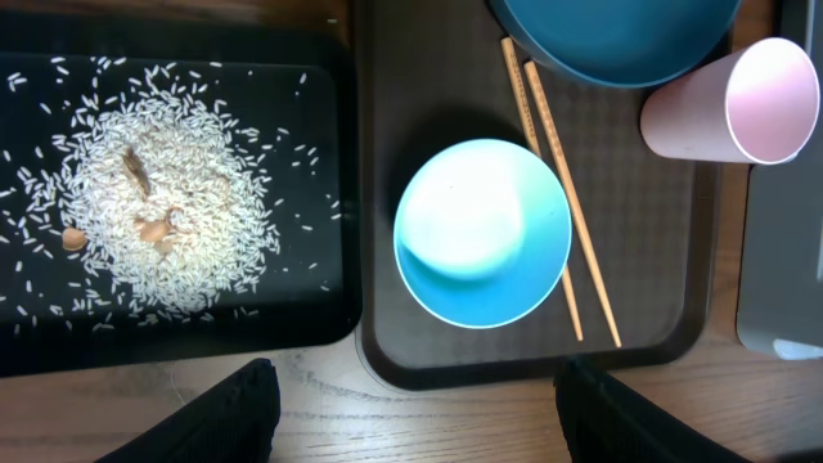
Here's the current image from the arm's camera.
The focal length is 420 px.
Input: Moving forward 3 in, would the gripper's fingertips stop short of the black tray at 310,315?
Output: yes
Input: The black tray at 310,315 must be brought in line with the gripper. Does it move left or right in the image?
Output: right
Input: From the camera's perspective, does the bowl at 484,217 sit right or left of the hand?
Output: right
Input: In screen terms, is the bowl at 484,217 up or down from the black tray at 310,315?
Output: up
